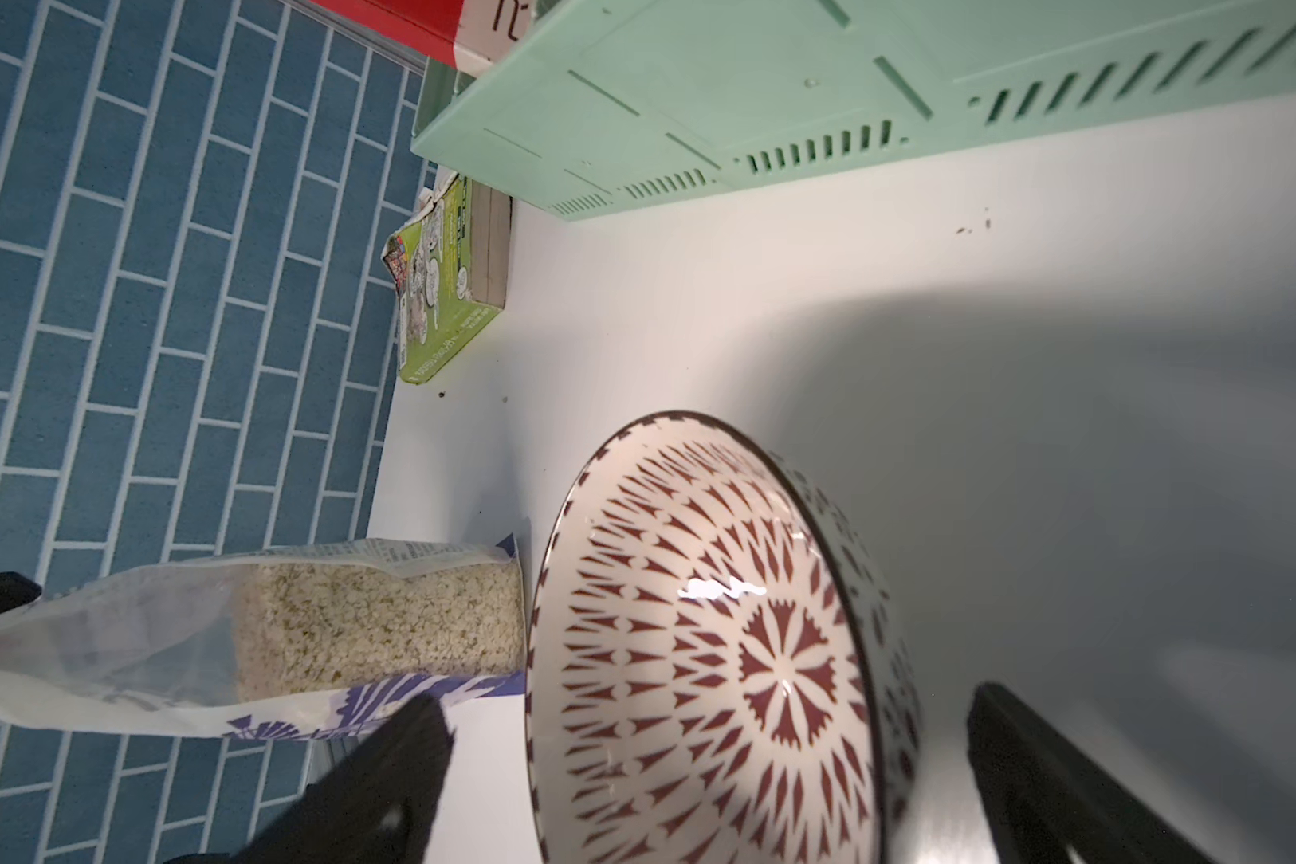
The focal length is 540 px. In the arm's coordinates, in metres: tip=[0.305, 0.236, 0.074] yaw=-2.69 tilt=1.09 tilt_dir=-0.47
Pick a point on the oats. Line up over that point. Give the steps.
Oats: pixel (376, 628)
Spot straight below the gripper: (854, 684)
Gap right in the picture ≈ -0.213 m
Gap up in the picture ≈ 0.003 m
Picture right, in the arm's axes = (cos(yaw), sin(yaw)) = (cos(-2.69), sin(-2.69)) = (-0.900, -0.436)
Picture up, in the arm's axes = (-sin(yaw), cos(yaw)) = (0.436, -0.900)
Move = gap right × picture right + gap up × picture up = -0.213 × (-0.900, -0.436) + 0.003 × (0.436, -0.900) = (0.193, 0.090) m
Goal = tip + move = (0.305, 0.236) + (0.193, 0.090) = (0.498, 0.326) m
Distance to move = √(0.193² + 0.090²) = 0.213 m
Lined up already (within 0.02 m)? 0.213 ≥ 0.02, so no
